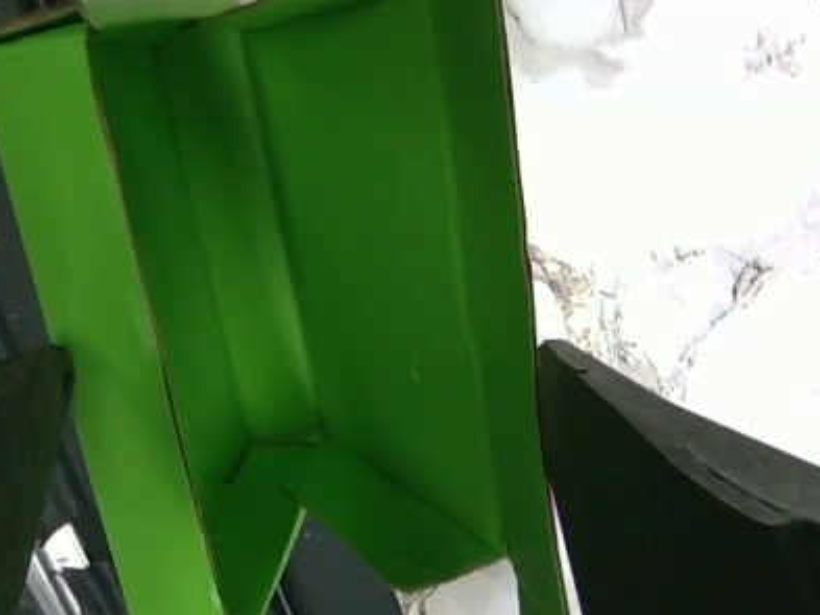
The green paper box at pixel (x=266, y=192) is located 2.9 in from the end effector's fingertips.
